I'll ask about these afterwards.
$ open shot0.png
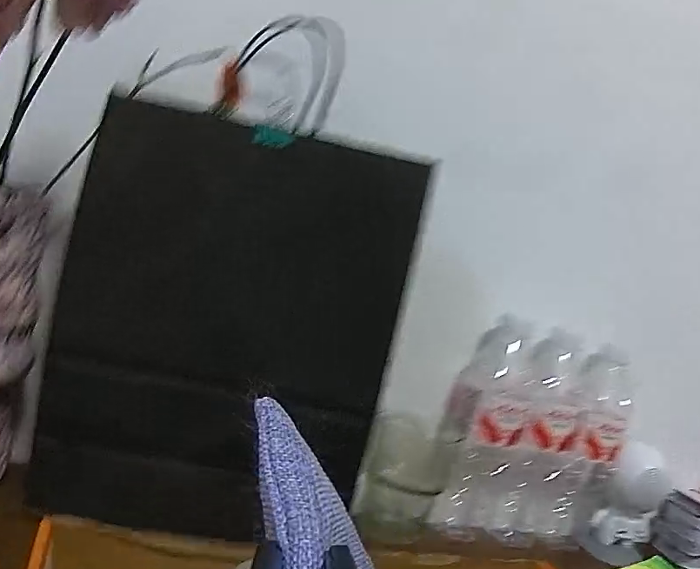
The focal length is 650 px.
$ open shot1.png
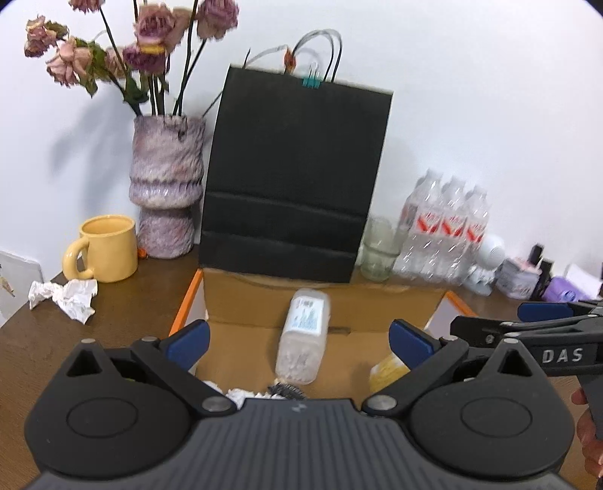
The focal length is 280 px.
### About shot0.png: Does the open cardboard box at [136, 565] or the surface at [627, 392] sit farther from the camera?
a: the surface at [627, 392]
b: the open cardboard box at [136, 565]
a: the surface at [627, 392]

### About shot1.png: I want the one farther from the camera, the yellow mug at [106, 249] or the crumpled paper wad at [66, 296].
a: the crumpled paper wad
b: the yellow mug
b: the yellow mug

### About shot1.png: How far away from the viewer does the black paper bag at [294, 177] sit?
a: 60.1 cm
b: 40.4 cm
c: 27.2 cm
b: 40.4 cm

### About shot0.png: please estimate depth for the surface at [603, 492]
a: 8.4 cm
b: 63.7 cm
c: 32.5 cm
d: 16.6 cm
b: 63.7 cm

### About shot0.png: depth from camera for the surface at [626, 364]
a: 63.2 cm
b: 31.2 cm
a: 63.2 cm

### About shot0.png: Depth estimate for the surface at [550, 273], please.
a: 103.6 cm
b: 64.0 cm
b: 64.0 cm

